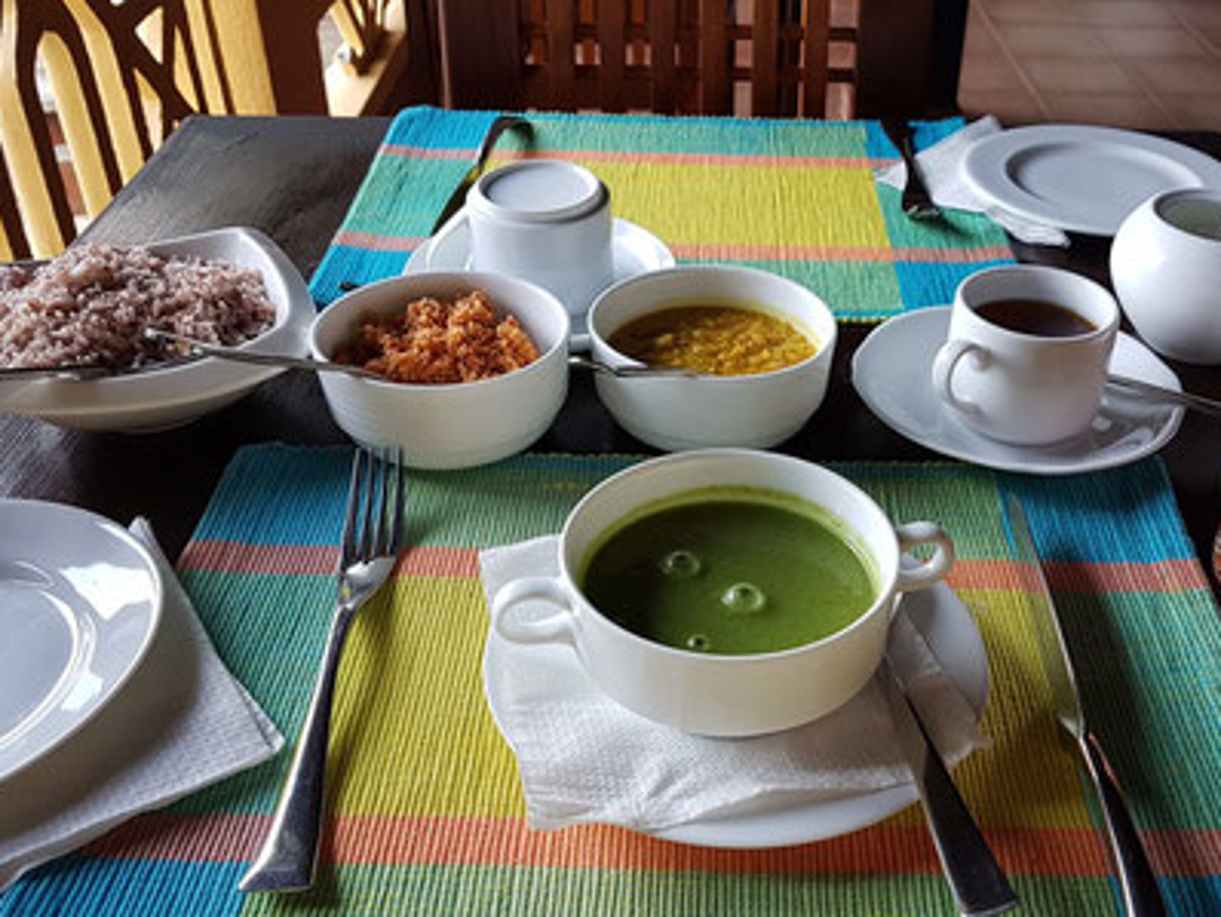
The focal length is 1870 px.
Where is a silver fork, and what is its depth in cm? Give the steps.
Location: (351, 596)
Opposite edges: (277, 887), (394, 452)
Size in pixels = sqrt((394 - 277)^2 + (887 - 452)^2) = 450 px
Actual size ≈ 18.3 cm
Depth = focal length * actual size / size in pixels = 1870 * 18.3 / 450 = 76.0 cm
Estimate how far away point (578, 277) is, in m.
0.933
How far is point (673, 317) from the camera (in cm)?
90.3
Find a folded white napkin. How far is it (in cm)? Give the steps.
Location: (667, 759)
Opposite edges: (489, 703), (980, 746)
Size in pixels = sqrt((980 - 489)^2 + (746 - 703)^2) = 493 px
Actual size ≈ 17.3 cm
Depth = focal length * actual size / size in pixels = 1870 * 17.3 / 493 = 65.6 cm
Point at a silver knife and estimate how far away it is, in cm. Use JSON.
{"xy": [1136, 875], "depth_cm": 63.4}
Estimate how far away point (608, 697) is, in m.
0.676
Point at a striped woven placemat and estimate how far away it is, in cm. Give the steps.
Location: (691, 200)
Opposite edges: (372, 176), (1004, 237)
Size in pixels = sqrt((1004 - 372)^2 + (237 - 176)^2) = 635 px
Actual size ≈ 37.1 cm
Depth = focal length * actual size / size in pixels = 1870 * 37.1 / 635 = 109.3 cm
